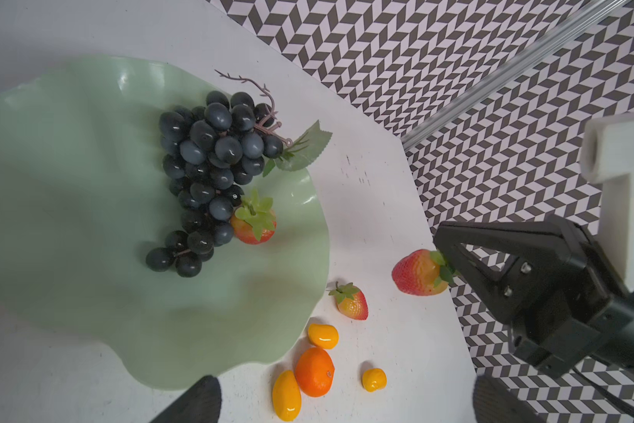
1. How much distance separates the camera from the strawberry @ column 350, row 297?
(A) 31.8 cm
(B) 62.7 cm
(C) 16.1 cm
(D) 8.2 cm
A
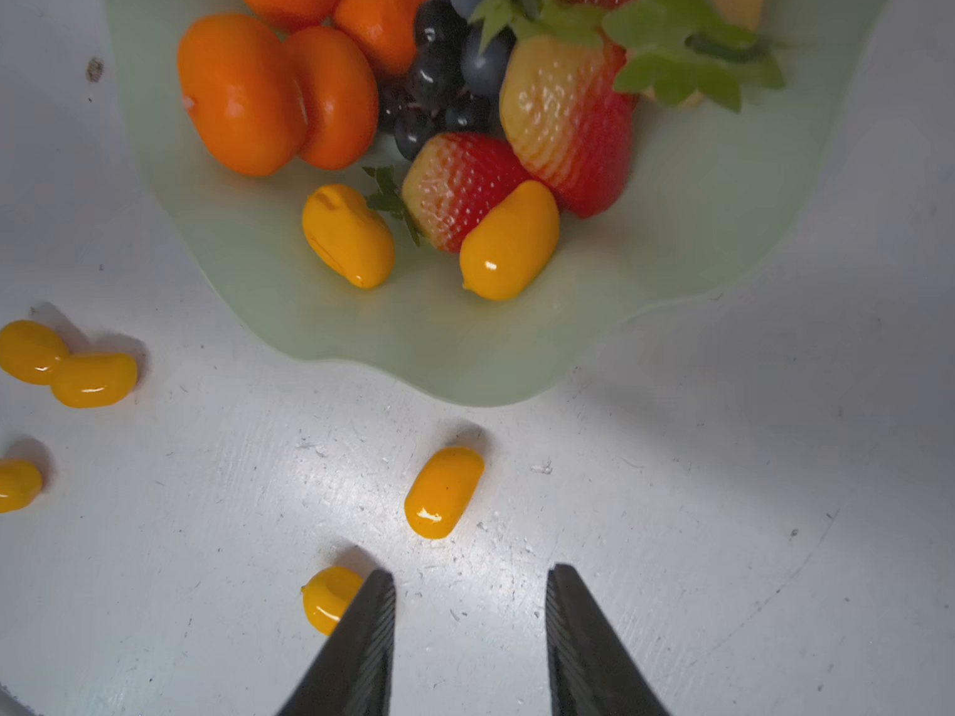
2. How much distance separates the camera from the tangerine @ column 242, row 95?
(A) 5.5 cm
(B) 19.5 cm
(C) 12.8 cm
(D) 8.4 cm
C
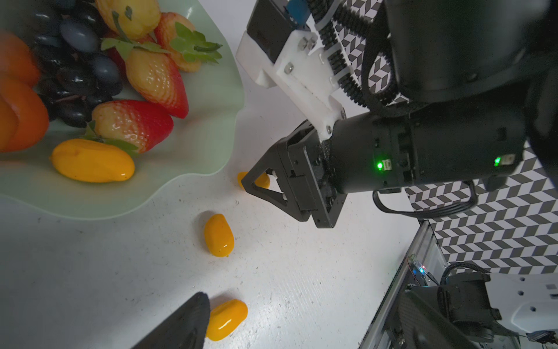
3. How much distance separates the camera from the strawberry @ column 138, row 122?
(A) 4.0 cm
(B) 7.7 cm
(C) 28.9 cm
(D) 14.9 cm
D
